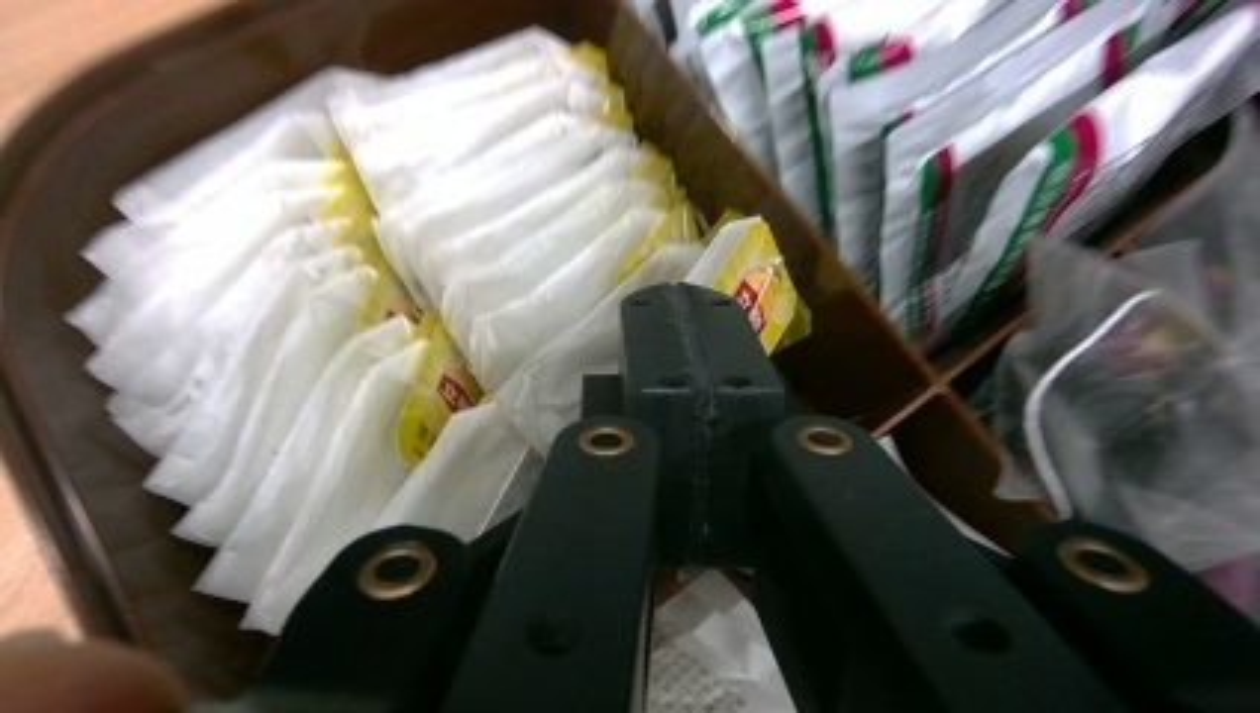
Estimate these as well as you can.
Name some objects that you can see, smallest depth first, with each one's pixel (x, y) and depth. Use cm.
- brown plastic tray: [129, 577], 9.6 cm
- clear plastic bag: [1130, 396], 9.9 cm

